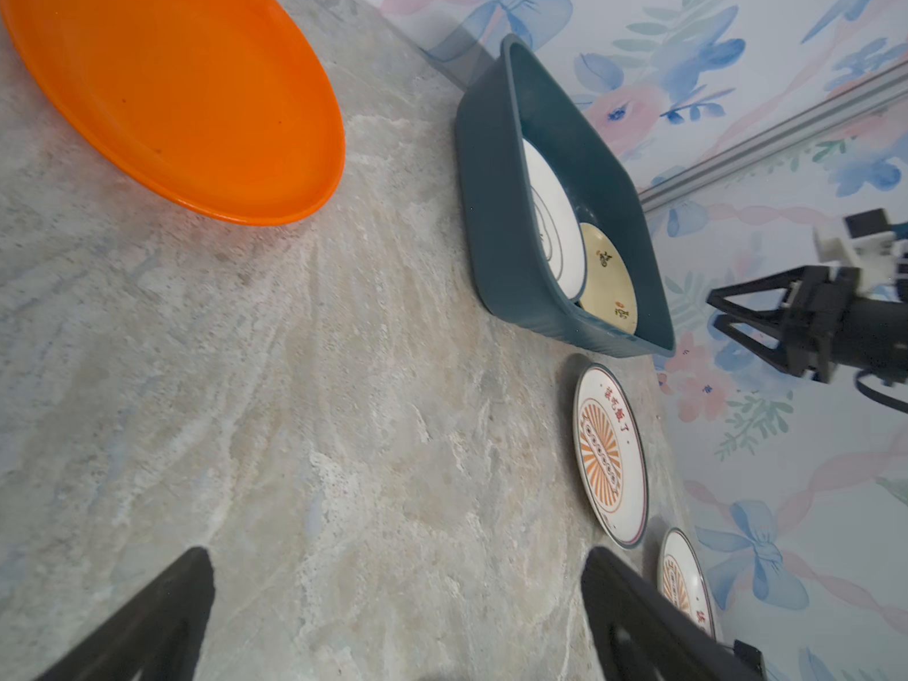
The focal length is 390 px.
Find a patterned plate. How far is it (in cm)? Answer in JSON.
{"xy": [604, 426], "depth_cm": 44.6}
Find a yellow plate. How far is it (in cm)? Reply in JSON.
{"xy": [608, 299], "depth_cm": 51.4}
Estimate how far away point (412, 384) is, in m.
0.257
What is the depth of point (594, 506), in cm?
35.3
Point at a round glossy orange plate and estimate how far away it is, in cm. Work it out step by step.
Position in the image: (187, 79)
Endpoints: (58, 108), (338, 108)
Size in the image = 338 − 58 = 280 px
Actual size ≈ 14.4 cm
Depth = focal length × actual size / size in the image = 390 × 14.4 / 280 = 20.1 cm
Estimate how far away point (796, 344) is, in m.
0.358
